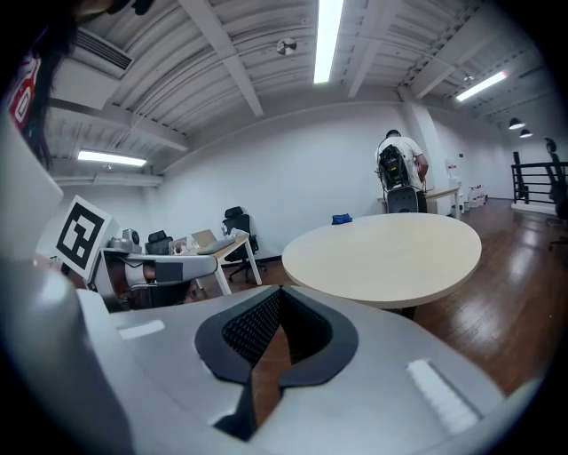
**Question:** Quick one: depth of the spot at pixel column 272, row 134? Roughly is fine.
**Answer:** 204 centimetres

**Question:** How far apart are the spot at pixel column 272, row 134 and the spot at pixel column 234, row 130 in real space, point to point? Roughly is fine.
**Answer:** 70 centimetres

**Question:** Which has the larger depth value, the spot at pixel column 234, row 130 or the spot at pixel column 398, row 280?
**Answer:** the spot at pixel column 234, row 130

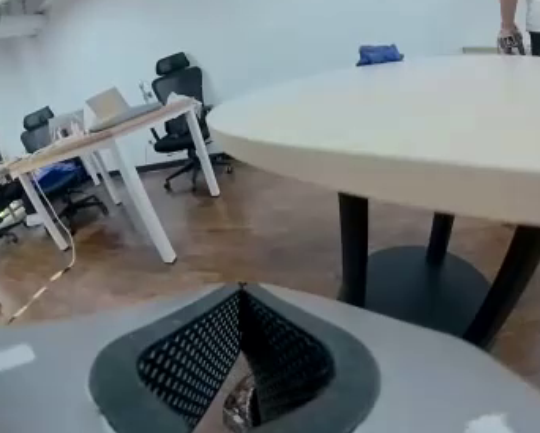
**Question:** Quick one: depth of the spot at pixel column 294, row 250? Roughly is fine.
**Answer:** 112 centimetres

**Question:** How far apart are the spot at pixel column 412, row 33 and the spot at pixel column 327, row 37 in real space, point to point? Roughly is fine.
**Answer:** 70 centimetres

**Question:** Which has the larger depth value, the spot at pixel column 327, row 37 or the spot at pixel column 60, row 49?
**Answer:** the spot at pixel column 60, row 49

